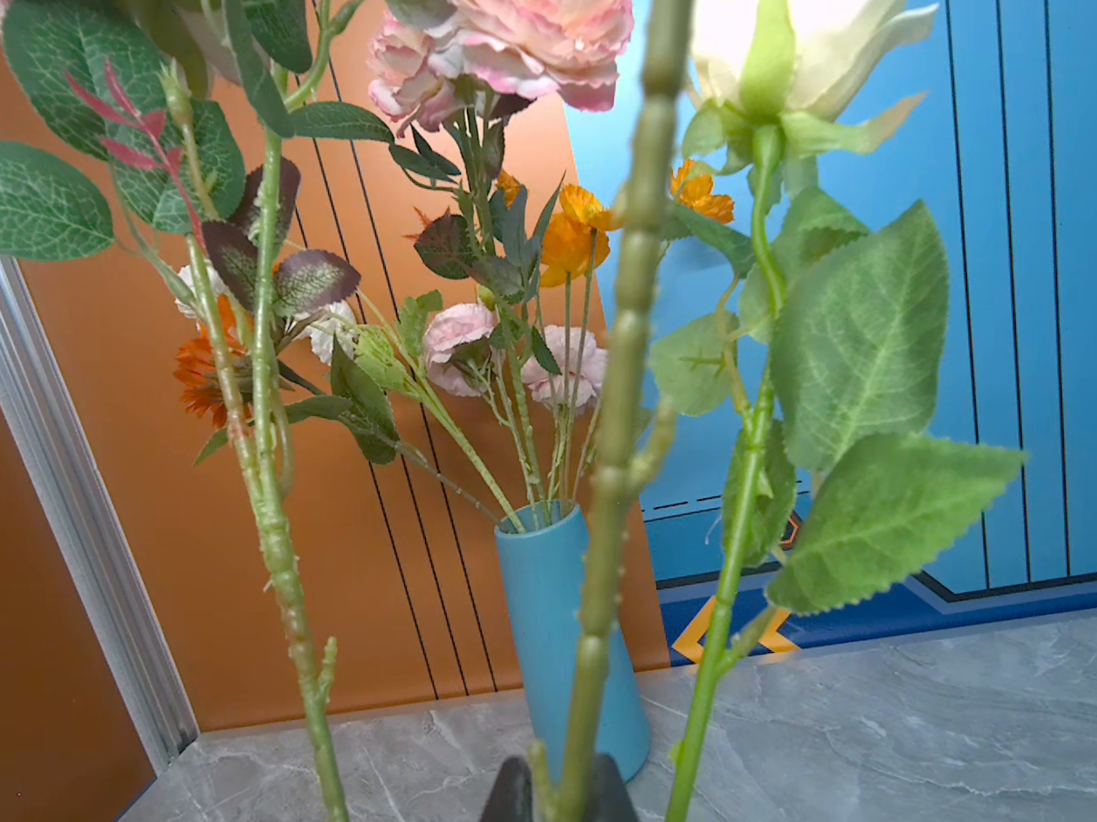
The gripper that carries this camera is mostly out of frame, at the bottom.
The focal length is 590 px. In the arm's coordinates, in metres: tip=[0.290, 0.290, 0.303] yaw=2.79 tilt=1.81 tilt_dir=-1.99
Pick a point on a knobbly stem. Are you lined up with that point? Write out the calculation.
Knobbly stem: pixel (630, 304)
Where the gripper would land if it went straight down: below the picture
Offset right in the picture ≈ 0.027 m
Offset up in the picture ≈ -0.010 m (measured parallel to the ground, though from here the point appears above the landing spot)
Picture right, in the arm's axes = (cos(yaw), sin(yaw)) = (cos(2.79), sin(2.79)) = (-0.939, 0.344)
Picture up, in the arm's axes = (-sin(yaw), cos(yaw)) = (-0.344, -0.939)
Move = offset right * picture right + offset up * picture up = 0.027 * (-0.939, 0.344) + (-0.010) * (-0.344, -0.939) = (-0.022, 0.019) m
New position = tip + move = (0.290, 0.290) + (-0.022, 0.019) = (0.268, 0.309) m
Length of the move = sqrt((-0.022)^2 + 0.019^2) = 0.029 m
Lined up (within 0.02 m)? 0.029 >= 0.02, so no
